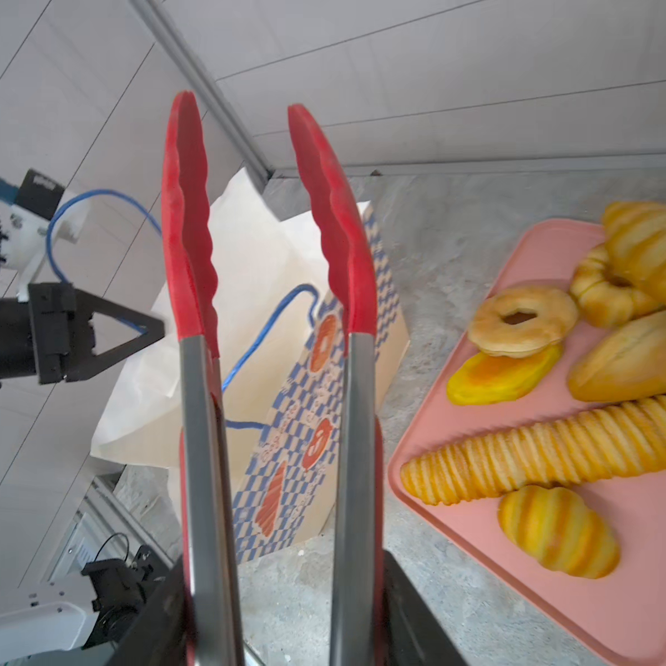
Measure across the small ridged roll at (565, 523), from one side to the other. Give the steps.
Actual size ≈ 6.4 cm
Opposite edges: (537, 560), (583, 501)
Size in pixels = sqrt((583 - 537)^2 + (560 - 501)^2) = 75 px
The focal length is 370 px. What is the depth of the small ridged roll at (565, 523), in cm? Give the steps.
Depth = focal length * actual size / size in pixels = 370 * 6.4 / 75 = 31.6 cm
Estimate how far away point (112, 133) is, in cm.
63.7
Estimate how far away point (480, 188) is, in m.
0.546
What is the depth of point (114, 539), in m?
0.687
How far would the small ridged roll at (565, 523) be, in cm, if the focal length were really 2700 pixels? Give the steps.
Depth = focal length * actual size / size in pixels = 2700 * 6.4 / 75 = 230.4 cm
